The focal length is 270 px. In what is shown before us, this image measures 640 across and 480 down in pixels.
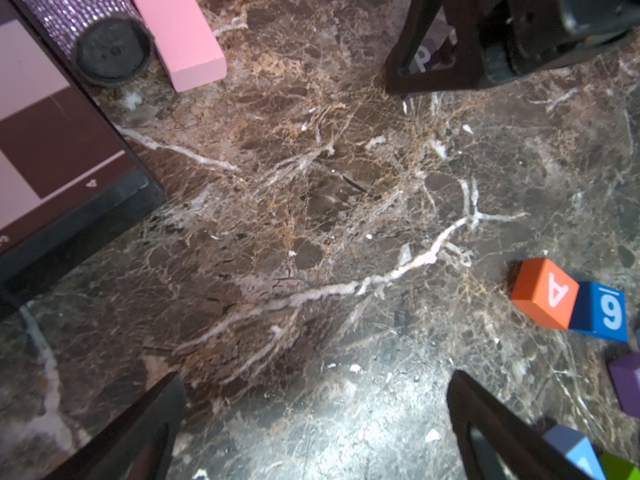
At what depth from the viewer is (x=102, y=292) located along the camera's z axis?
11.8cm

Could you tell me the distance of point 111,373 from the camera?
0.114 m

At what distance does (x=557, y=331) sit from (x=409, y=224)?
0.393 ft

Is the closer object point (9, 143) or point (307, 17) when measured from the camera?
point (9, 143)

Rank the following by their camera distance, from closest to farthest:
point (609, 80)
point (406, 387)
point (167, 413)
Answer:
point (167, 413)
point (406, 387)
point (609, 80)

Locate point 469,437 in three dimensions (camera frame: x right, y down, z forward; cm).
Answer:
(4.7, 5.8, 8.7)

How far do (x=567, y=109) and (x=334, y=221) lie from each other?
0.225 meters

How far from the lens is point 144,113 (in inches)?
5.30

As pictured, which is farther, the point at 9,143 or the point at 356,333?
the point at 356,333

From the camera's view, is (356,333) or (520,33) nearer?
(520,33)

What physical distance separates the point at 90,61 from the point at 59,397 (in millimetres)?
135

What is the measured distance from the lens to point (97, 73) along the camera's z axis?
122mm

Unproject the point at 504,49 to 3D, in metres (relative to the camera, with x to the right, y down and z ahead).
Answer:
(0.070, -0.069, 0.103)

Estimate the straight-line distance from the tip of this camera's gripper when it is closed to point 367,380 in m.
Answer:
0.056

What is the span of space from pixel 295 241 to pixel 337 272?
28 millimetres

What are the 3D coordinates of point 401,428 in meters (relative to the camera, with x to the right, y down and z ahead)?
(0.042, 0.091, 0.142)

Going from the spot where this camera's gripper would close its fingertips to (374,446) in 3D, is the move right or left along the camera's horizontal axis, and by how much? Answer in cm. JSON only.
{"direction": "right", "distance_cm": 2.9}

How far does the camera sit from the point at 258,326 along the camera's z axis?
13.2cm

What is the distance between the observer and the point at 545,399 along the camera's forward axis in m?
0.168

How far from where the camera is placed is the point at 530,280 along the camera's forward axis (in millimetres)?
168

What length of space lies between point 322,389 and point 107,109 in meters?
0.169

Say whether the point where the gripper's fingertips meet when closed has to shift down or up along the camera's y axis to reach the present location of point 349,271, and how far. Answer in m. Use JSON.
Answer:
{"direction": "up", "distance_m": 0.032}

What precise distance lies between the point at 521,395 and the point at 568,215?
0.126 m

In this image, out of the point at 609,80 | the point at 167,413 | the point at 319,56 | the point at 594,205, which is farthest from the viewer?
the point at 609,80

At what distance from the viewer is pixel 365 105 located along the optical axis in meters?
0.171

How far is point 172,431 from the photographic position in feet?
0.290

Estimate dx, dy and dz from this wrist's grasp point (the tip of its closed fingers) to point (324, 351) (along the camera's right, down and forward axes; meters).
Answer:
(0.004, 0.005, 0.042)
